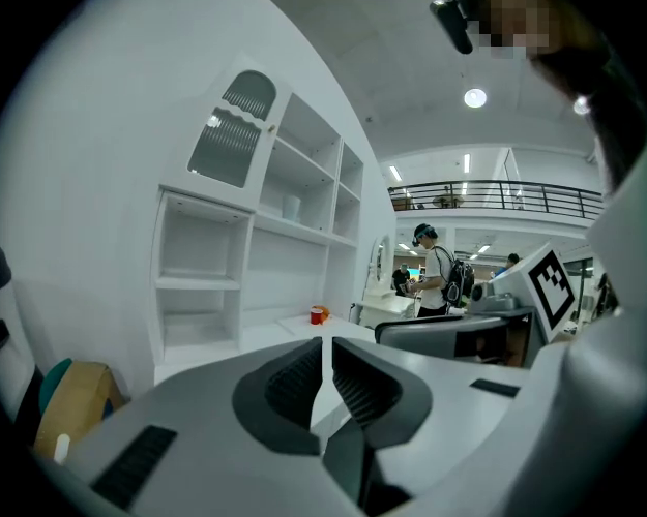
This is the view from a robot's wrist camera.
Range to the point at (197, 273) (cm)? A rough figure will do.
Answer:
Approximately 54 cm.
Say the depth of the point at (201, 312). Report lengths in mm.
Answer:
Around 555 mm.
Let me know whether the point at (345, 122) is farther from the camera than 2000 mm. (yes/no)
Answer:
No.
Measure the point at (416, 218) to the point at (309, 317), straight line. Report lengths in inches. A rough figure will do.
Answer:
Roughly 156 in in a straight line.
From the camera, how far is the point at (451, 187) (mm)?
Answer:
3449 mm or so.
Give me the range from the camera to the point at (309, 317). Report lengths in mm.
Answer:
The point at (309, 317) sits about 954 mm away.
